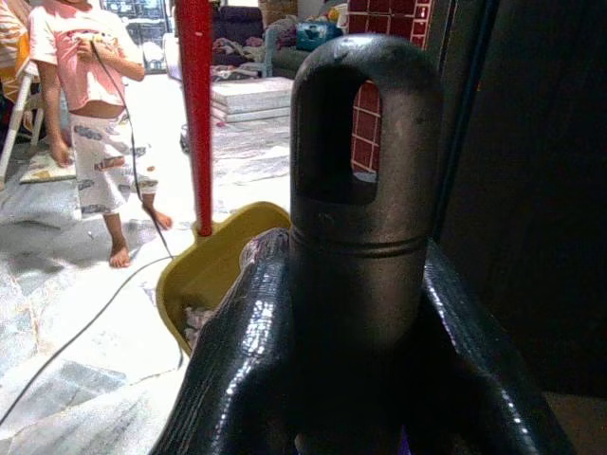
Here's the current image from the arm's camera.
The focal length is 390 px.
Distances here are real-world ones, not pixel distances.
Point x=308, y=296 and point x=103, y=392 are 112.0 centimeters apart.
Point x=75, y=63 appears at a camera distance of 113.0 centimeters.
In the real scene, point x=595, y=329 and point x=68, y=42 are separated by 157.7 centimeters, point to point.
